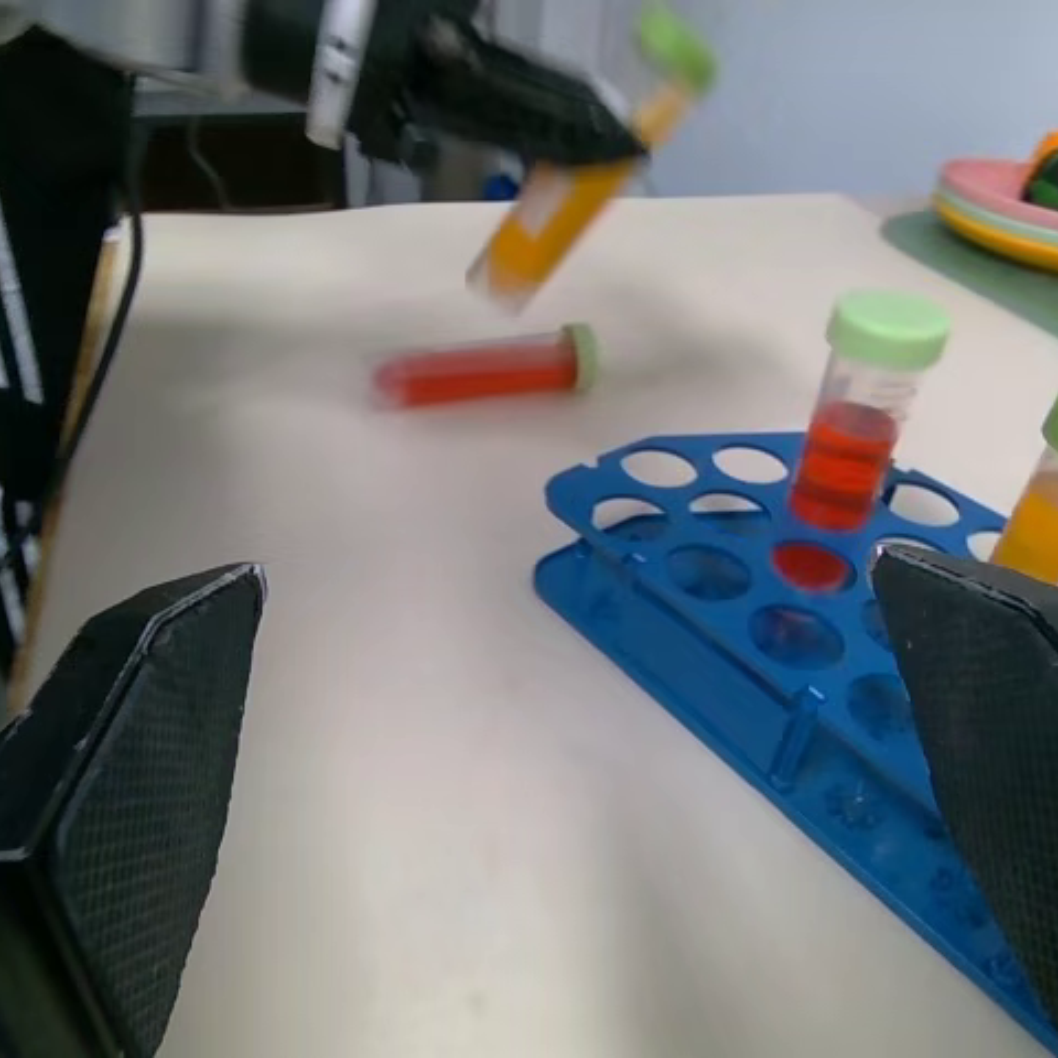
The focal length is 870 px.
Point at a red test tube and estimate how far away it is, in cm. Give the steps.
Pixel: (483, 369)
Opposite edges: (376, 390), (591, 355)
Span in pixels = sqrt((591 - 376)**2 + (390 - 355)**2) = 218 px
True span ~ 10.6 cm
Distance = focal length * true span / span in pixels = 870 * 10.6 / 218 = 42.3 cm
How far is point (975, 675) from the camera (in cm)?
8.0
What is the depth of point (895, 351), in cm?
24.7
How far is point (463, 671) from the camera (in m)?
0.287
